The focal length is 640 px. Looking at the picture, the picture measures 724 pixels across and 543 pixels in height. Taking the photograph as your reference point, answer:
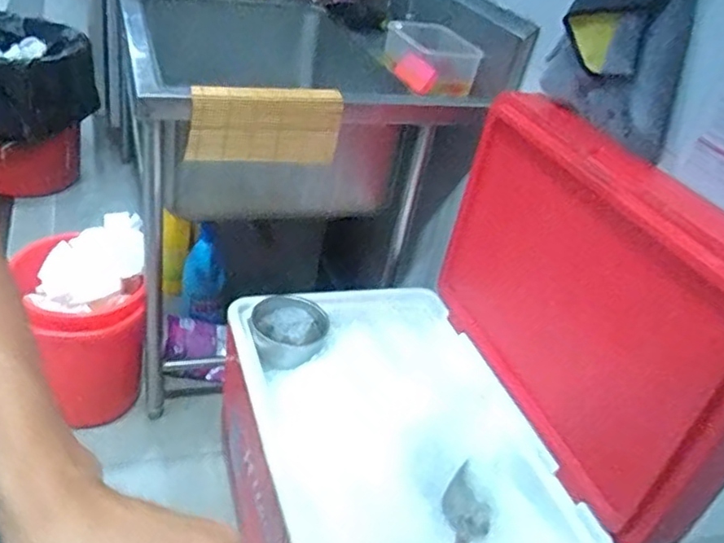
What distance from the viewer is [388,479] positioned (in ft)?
3.42

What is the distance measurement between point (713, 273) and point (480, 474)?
469 mm

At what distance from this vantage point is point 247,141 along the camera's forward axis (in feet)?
3.62

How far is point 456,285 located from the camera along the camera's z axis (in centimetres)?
128.7

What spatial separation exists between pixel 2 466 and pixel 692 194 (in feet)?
2.83

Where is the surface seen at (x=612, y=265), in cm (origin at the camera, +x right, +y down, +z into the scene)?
(34.6, -0.9, 95.3)

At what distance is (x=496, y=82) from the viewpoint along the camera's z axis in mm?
1216

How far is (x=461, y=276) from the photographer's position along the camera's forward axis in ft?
4.22

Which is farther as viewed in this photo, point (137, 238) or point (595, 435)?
point (137, 238)

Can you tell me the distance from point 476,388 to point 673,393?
32.4 centimetres

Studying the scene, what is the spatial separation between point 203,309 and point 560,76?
99.3 cm

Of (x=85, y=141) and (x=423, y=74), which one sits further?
(x=85, y=141)

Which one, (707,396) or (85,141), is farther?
(85,141)

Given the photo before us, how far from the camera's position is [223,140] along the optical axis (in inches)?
42.82

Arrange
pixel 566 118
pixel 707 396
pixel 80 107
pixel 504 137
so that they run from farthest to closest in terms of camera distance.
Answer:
pixel 80 107 → pixel 504 137 → pixel 566 118 → pixel 707 396

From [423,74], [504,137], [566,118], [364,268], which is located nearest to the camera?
[566,118]

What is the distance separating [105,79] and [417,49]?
4.448 ft

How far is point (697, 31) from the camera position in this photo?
2.881 feet

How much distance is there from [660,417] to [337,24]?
121.4cm

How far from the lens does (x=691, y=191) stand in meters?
0.89

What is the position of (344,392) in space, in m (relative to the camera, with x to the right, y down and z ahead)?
(-0.034, 0.213, 1.141)

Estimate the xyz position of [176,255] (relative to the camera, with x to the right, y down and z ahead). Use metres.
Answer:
(-0.492, -0.043, 1.650)

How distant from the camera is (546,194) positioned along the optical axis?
1.04m
